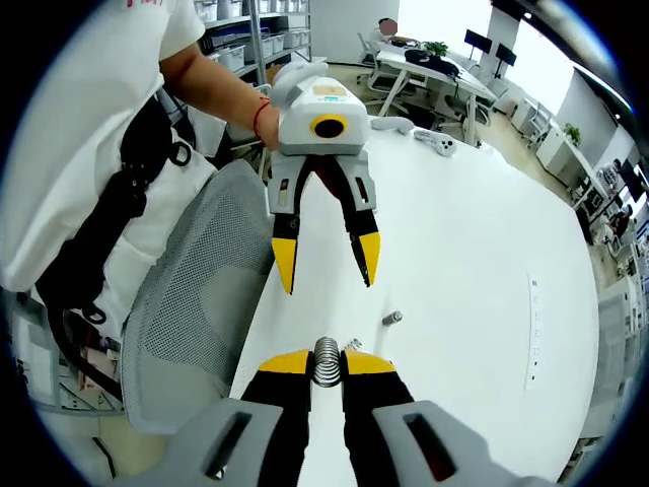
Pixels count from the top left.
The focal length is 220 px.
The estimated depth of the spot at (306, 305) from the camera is 33 centimetres.
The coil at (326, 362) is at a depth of 10 centimetres.
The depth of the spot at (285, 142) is 16 centimetres.
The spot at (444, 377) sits 27 centimetres from the camera.
